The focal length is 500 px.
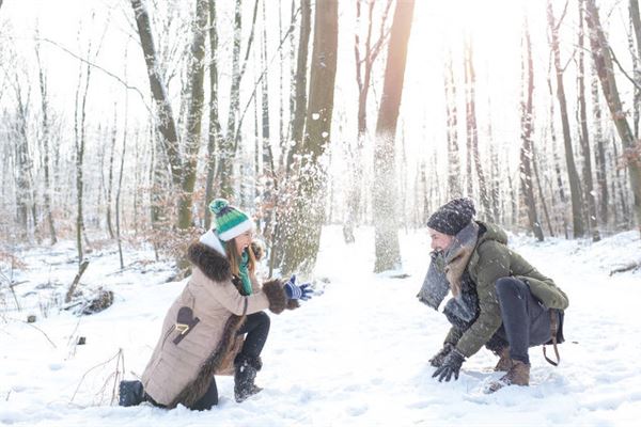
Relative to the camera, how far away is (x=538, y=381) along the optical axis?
2.78 meters

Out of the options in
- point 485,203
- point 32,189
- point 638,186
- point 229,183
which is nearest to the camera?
point 638,186

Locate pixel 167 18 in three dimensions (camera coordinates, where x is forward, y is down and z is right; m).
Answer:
(9.98, -3.92, -3.09)

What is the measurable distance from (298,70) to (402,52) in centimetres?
327

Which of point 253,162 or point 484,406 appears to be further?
point 253,162

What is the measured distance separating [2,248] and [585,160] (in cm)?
1878

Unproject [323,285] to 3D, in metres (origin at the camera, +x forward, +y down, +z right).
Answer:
(6.98, 1.02, 0.04)

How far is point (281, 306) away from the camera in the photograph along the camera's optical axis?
2834 mm

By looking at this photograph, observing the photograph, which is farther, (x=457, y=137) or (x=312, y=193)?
(x=457, y=137)

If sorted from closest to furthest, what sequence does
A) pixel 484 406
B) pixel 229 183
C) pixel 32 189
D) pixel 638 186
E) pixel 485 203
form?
pixel 484 406 < pixel 638 186 < pixel 229 183 < pixel 485 203 < pixel 32 189

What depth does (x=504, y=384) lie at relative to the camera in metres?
2.67

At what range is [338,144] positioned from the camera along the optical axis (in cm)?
783

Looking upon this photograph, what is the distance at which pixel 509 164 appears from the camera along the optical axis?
41.5 meters

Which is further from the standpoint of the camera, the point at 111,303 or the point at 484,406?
the point at 111,303

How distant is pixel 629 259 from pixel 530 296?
26.2 ft

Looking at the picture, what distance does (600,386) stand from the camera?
8.75 ft

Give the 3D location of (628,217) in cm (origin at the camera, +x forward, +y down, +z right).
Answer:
(3094, 23, 1924)

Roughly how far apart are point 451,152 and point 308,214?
1631 centimetres

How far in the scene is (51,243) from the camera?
88.2ft

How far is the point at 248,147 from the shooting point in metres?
24.0

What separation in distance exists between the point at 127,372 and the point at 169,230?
613cm

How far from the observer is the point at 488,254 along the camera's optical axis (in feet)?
9.05

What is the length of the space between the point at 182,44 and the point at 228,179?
291cm
